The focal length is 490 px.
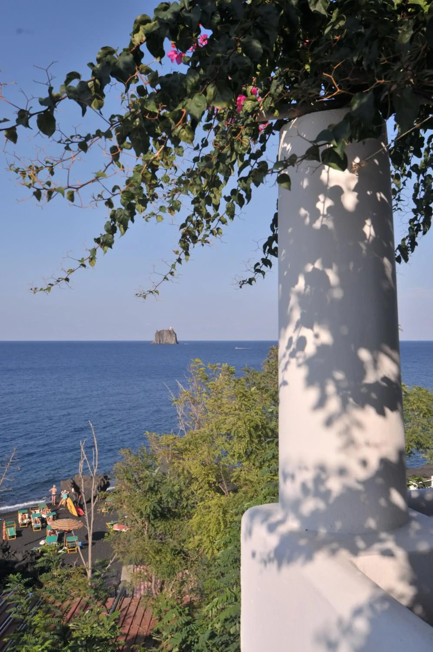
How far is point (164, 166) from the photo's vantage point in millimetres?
1848

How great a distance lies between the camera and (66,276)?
5.69 ft

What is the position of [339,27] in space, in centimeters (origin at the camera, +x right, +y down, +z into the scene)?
(31, -74, 120)

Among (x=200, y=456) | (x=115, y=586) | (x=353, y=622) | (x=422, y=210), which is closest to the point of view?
(x=353, y=622)

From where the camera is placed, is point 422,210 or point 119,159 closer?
point 119,159

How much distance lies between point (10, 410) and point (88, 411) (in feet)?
29.1

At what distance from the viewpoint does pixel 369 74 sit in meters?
1.29

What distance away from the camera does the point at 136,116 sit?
1.13 m

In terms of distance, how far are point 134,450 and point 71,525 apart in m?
14.4

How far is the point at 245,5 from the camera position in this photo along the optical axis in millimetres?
1079

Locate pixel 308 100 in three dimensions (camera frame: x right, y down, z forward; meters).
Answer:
(0.27, -0.66, 1.42)

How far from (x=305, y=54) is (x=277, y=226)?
2.63 ft

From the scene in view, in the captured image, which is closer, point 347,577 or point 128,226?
point 347,577

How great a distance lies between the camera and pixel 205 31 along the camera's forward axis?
4.16 ft

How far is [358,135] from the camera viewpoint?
1042mm

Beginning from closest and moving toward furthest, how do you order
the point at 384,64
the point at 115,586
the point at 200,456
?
the point at 384,64, the point at 200,456, the point at 115,586

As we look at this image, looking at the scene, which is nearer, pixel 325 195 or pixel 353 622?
pixel 353 622

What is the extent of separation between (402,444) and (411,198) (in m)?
1.82

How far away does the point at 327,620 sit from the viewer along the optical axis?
42.1 inches

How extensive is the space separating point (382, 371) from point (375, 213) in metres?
0.45

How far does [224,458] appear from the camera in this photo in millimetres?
10352

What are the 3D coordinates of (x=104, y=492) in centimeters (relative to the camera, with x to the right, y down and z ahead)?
(-382, 567, 1648)

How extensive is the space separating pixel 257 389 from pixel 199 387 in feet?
5.42
